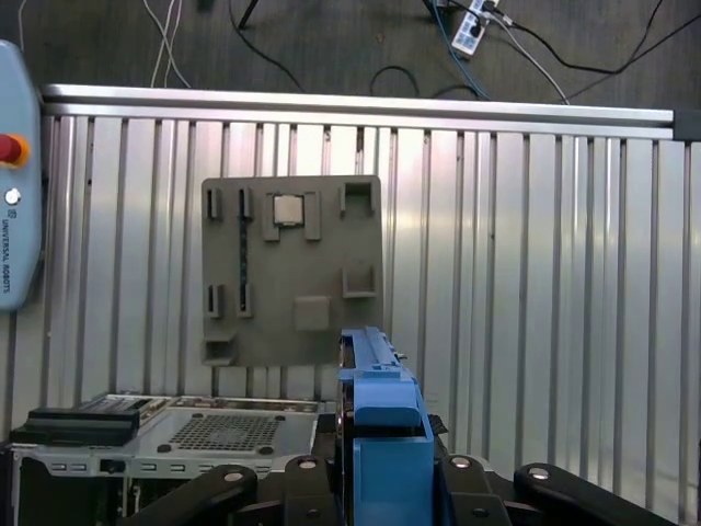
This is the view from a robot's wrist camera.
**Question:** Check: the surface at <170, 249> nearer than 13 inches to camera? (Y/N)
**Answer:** N

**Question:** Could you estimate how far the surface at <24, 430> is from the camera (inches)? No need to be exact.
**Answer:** 14

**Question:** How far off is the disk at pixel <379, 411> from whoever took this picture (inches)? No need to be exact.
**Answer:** 5

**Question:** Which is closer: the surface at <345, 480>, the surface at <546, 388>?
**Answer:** surface at <345, 480>

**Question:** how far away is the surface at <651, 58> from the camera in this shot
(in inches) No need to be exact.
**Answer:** 56

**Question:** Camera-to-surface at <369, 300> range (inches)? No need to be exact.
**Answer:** 20

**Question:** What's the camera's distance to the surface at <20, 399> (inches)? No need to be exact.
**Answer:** 20

